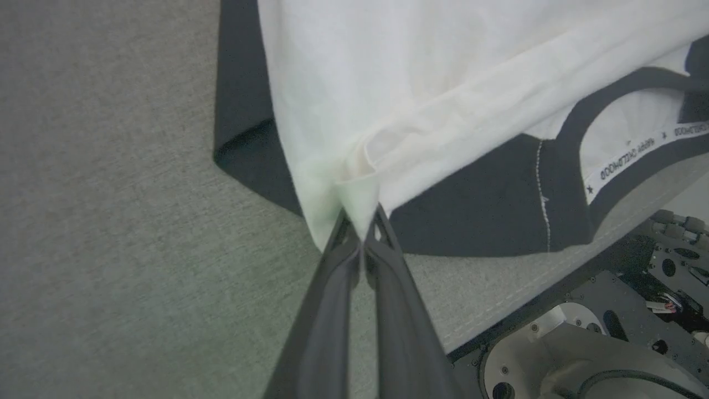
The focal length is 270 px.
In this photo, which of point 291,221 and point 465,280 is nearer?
point 291,221

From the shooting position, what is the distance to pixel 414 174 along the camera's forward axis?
12.7 cm

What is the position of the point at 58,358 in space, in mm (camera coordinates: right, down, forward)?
(-130, 75, 110)

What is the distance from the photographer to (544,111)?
0.471 feet

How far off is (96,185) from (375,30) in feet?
0.478

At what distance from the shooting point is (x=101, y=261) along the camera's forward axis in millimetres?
114

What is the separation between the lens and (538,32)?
145mm

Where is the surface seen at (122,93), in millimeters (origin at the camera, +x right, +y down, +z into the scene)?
(-104, -44, 118)

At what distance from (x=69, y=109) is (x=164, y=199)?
0.196 feet

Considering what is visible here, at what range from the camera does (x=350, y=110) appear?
128mm

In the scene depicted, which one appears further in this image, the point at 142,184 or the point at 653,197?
the point at 653,197

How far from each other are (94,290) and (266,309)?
2.95 inches

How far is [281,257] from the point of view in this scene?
4.93 inches

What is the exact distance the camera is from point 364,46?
12.9 centimetres

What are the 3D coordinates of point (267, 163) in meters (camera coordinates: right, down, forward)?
(-0.040, -0.013, 0.126)

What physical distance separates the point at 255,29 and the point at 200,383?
165 millimetres

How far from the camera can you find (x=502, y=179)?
0.478 feet

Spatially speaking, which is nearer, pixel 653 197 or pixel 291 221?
pixel 291 221

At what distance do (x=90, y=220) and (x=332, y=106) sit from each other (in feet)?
0.389

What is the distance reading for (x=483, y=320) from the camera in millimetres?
149

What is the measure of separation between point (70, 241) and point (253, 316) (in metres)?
0.087
